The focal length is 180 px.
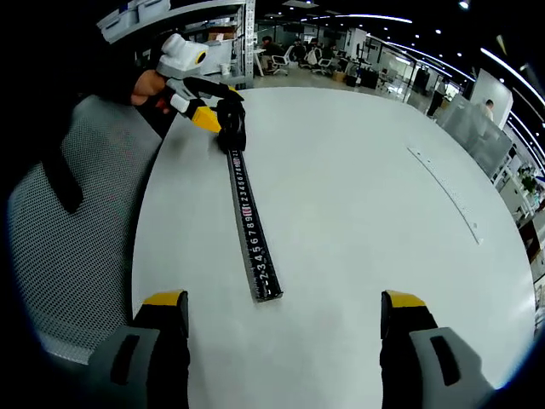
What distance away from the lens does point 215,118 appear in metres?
0.239

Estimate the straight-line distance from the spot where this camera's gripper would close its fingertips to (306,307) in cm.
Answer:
5.2

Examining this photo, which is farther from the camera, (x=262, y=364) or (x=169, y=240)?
(x=169, y=240)

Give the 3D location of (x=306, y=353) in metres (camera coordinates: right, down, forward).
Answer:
(0.025, 0.135, 0.129)

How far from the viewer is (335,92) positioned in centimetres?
58.5

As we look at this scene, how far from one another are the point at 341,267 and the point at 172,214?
0.223m

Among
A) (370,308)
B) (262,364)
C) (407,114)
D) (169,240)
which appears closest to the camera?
(262,364)

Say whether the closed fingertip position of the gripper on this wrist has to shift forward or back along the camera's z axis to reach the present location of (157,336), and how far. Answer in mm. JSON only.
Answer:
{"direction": "back", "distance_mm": 72}

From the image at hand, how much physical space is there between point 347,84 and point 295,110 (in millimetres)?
4276

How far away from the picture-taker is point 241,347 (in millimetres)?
130

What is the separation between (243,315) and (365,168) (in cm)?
29.5

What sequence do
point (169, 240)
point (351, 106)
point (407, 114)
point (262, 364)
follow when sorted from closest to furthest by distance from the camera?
point (262, 364) → point (169, 240) → point (351, 106) → point (407, 114)

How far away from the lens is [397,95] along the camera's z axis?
11.538ft

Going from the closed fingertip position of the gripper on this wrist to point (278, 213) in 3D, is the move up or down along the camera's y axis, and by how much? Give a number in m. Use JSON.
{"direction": "up", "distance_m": 0.057}

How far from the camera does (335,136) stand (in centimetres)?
34.9

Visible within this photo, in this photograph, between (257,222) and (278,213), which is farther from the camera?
(278,213)

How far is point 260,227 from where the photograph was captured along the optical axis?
0.640 ft

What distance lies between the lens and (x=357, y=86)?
3.364m

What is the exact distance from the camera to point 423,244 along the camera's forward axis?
0.660 ft

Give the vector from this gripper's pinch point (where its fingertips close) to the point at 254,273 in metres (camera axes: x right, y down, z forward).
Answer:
(-0.028, -0.001, 0.037)

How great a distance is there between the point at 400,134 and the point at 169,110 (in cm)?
58.9

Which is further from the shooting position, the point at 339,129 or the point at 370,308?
the point at 339,129

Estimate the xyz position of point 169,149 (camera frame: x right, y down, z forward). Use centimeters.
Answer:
(-22.5, -12.3, 30.8)

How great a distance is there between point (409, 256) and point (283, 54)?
192.51 inches

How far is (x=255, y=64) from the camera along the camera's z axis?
3.122m

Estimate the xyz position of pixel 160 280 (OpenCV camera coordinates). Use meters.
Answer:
(-0.134, 0.081, 0.161)

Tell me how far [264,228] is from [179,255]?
0.107m
